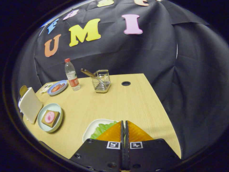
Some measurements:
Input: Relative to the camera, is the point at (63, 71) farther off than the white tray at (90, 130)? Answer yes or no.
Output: Yes.
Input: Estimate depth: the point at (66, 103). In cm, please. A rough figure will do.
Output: 37 centimeters.
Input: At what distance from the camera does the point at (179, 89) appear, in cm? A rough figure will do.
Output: 53 centimeters.
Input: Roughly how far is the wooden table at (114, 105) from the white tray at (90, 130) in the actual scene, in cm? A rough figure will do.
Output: 17 centimeters.
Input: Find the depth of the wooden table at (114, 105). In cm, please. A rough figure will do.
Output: 32 centimeters.
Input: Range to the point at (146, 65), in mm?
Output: 668 millimeters.
